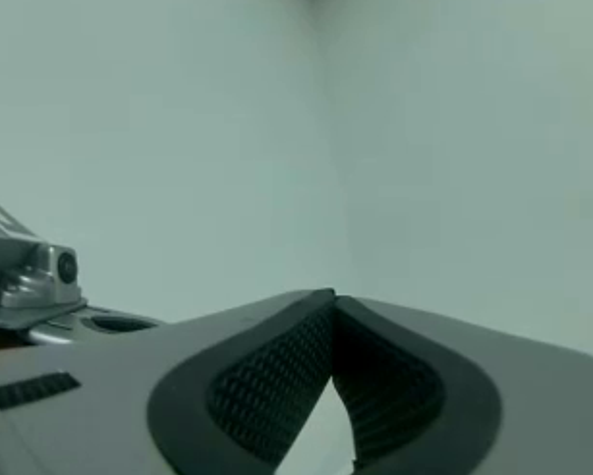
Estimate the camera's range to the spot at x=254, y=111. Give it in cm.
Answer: 90.0
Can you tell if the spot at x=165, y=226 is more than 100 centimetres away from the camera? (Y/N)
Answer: N
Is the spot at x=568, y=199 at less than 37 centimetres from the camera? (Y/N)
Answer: N
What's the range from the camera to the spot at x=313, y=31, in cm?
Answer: 116.8
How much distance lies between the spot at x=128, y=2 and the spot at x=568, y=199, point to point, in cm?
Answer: 139.5
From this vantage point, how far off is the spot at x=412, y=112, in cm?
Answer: 96.4
